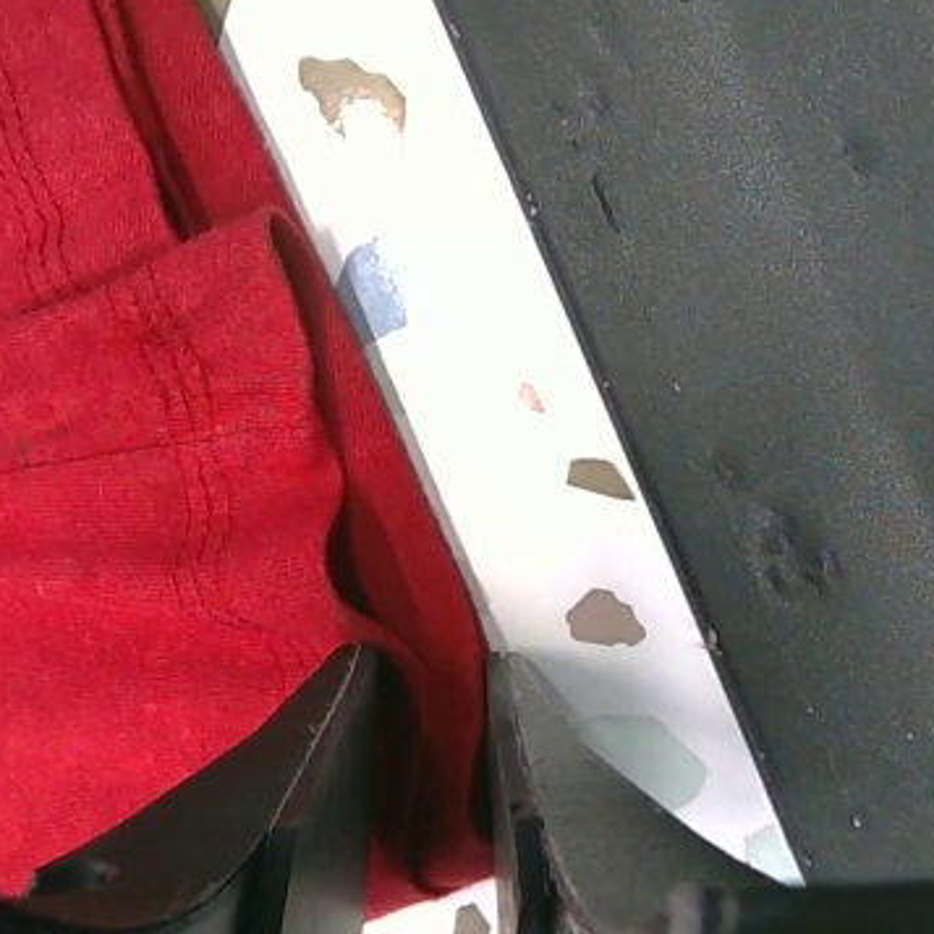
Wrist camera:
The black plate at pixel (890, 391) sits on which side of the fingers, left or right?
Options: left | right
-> right
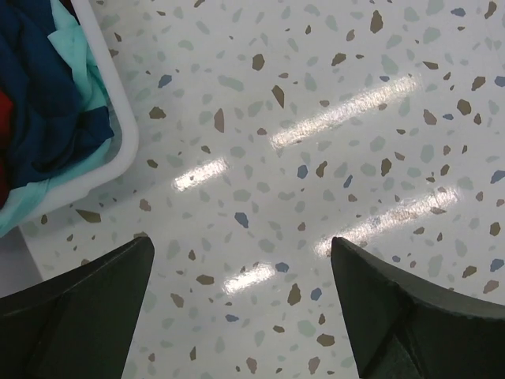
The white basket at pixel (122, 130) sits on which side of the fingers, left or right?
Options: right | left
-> left
